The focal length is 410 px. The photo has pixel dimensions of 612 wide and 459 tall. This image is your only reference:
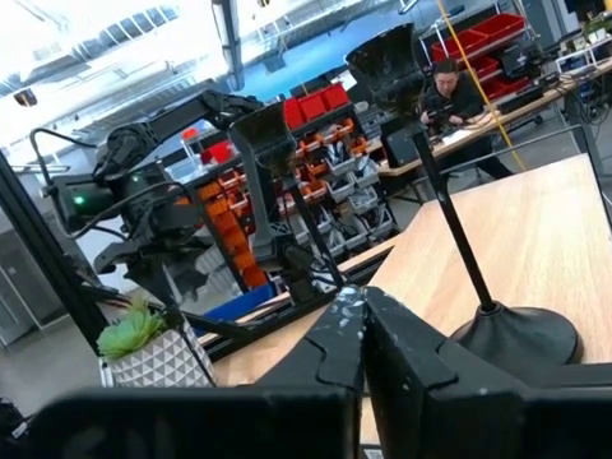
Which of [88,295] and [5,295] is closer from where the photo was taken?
[88,295]

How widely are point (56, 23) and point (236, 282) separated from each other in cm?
279.1

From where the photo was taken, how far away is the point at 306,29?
15.121 feet

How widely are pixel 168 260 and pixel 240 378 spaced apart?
233mm

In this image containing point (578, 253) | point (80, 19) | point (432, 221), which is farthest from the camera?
point (80, 19)

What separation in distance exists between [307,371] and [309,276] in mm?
739

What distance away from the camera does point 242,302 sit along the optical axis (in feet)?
9.00

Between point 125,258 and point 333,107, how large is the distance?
214.1 centimetres

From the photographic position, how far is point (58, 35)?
143.00 inches

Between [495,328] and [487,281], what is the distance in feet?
0.32

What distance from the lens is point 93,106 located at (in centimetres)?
438.1

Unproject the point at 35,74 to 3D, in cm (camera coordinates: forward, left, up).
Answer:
(373.8, 242.2, 138.5)

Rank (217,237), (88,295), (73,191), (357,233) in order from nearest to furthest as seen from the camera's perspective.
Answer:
(73,191) → (88,295) → (357,233) → (217,237)

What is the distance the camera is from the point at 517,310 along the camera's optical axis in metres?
0.22

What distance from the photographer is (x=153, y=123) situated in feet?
2.14

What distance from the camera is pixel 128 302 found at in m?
0.74

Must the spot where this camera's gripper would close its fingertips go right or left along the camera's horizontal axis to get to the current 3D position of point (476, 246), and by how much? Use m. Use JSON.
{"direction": "right", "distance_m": 0.137}

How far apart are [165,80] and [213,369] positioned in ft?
14.42

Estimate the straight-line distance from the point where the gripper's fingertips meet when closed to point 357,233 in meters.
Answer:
2.52

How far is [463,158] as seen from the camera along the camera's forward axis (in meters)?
2.82

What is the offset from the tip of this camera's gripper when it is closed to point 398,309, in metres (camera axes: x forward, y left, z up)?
(-0.020, -0.006, 0.002)

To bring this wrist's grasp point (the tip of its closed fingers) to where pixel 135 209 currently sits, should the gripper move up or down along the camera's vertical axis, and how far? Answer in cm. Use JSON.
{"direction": "up", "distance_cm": 4.7}

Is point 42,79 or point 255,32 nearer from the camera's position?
point 42,79

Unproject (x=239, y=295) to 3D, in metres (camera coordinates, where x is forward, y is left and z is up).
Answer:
(3.092, 0.497, -0.492)

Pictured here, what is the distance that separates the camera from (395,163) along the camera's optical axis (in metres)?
2.50

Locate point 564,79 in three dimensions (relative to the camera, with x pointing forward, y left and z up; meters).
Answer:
(2.763, -1.777, 1.030)

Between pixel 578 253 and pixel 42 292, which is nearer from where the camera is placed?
pixel 578 253
